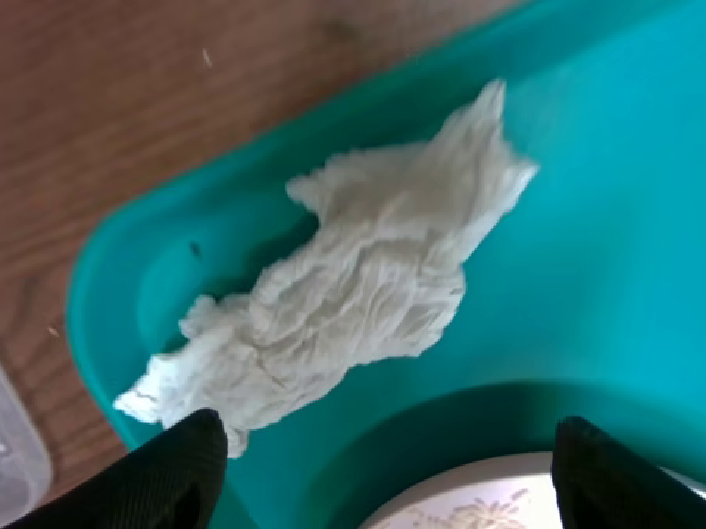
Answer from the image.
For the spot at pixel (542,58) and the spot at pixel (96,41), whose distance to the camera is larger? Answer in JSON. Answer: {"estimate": "spot at pixel (96,41)"}
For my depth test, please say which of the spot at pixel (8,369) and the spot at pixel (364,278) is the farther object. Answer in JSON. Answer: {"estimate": "spot at pixel (8,369)"}
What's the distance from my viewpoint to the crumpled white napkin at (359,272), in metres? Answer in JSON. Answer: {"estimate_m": 0.136}
